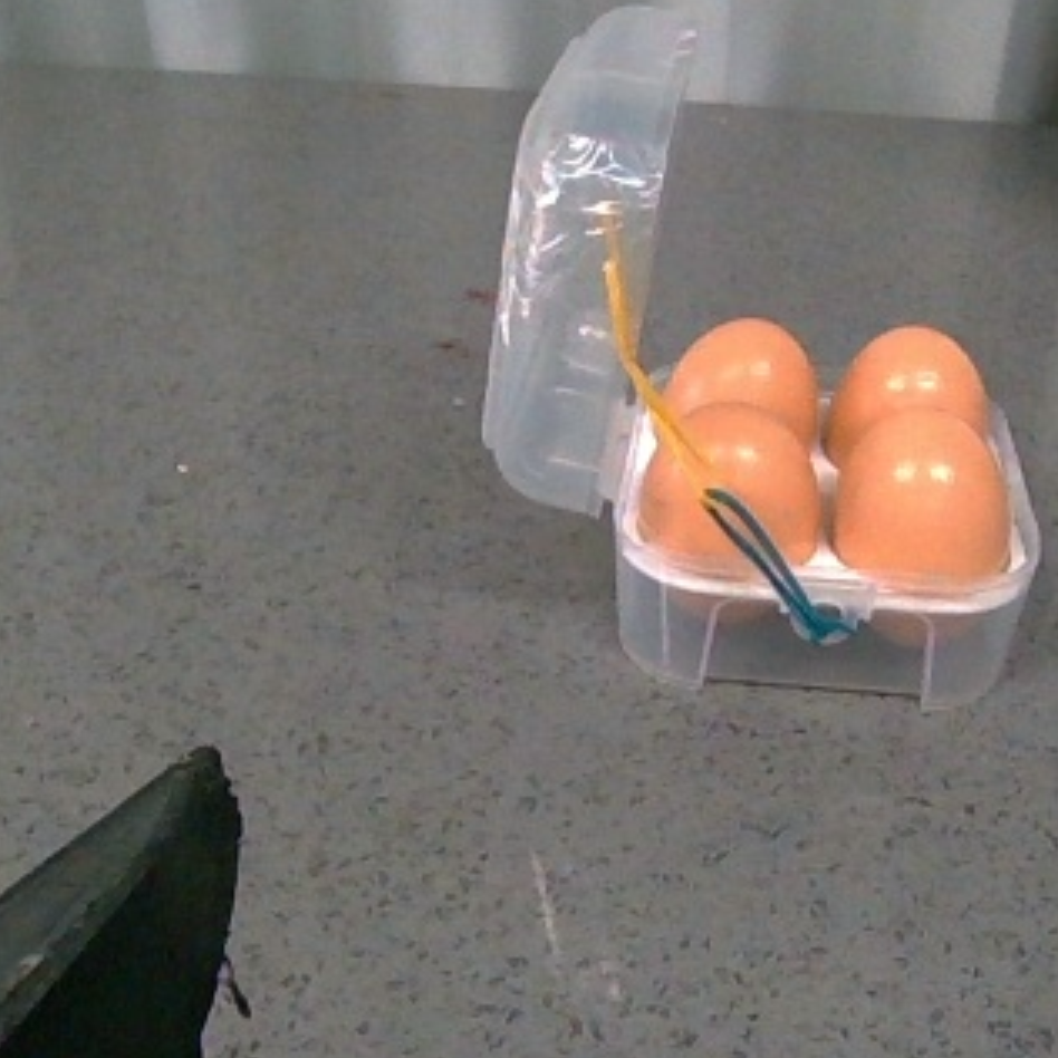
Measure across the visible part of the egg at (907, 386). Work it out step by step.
Real size ≈ 3.9 cm
Endpoints: (833, 403), (980, 371)
Apparent size = √((980 − 833)² + (403 − 371)²) = 150 px
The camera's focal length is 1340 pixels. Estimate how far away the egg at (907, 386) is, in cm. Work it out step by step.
Depth = focal length × real size ÷ apparent size = 1340 × 3.9 ÷ 150 = 34.8 cm
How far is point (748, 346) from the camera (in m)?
0.342
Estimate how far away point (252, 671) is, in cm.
32.0
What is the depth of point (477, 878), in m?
0.267
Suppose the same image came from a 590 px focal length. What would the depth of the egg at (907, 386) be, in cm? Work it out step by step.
Depth = focal length × real size ÷ apparent size = 590 × 3.9 ÷ 150 = 15.3 cm
